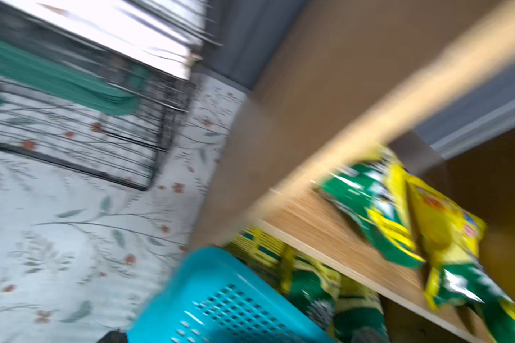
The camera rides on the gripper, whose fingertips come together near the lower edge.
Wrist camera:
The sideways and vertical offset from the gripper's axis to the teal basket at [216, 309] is 2.2 cm left and 12.7 cm down.
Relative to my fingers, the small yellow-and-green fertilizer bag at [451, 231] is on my right.
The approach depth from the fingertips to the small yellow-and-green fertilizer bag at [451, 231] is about 13.5 cm.
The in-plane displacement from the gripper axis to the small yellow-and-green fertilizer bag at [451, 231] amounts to 20.8 cm right and 3.8 cm down.
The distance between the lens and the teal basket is 26.5 cm.
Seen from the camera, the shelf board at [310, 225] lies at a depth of 19.2 cm.
